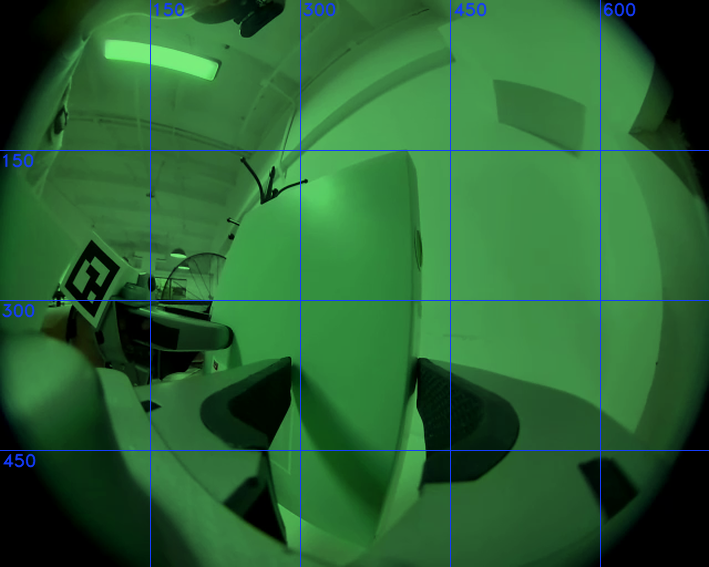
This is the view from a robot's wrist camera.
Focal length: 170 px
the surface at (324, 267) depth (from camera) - 10.7cm.
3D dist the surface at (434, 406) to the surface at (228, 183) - 444.3cm.
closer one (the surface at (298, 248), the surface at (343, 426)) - The surface at (343, 426).
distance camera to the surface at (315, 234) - 11.7cm.
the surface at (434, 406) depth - 6.1cm.
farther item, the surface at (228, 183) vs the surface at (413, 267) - The surface at (228, 183).
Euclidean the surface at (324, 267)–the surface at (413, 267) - 5.5cm.
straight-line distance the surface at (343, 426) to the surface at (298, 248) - 11.7cm.
